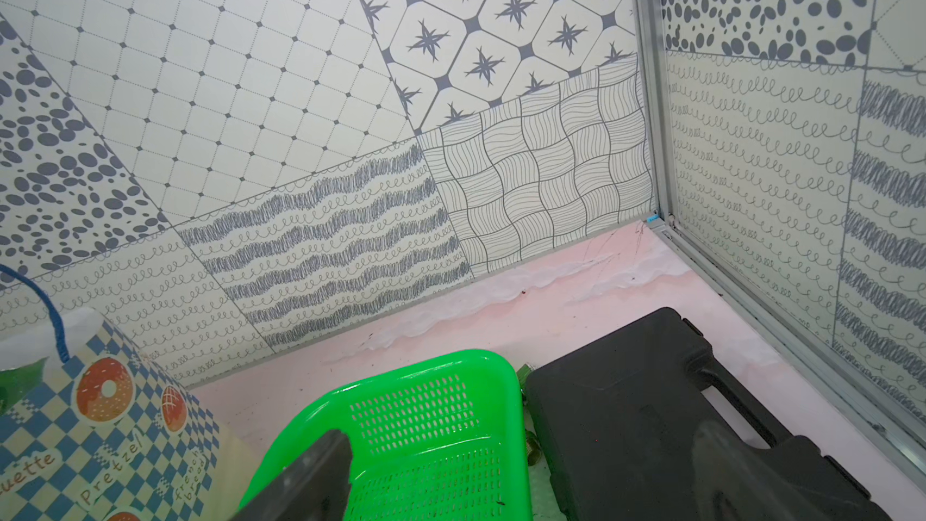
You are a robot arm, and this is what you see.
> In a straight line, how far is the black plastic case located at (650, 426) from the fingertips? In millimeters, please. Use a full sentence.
From the fingertips, the distance to the black plastic case located at (650, 426) comes to 262 mm.
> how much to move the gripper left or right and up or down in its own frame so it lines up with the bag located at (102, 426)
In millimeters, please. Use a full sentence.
The sideways and vertical offset from the gripper's axis to the bag located at (102, 426) is 309 mm left and 150 mm down.
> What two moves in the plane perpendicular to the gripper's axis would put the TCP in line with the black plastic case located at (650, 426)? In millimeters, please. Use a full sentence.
The alignment correction needed for the black plastic case located at (650, 426) in the gripper frame is 112 mm right and 185 mm down.
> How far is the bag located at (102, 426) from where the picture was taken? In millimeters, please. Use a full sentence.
From where the picture was taken, the bag located at (102, 426) is about 270 mm away.
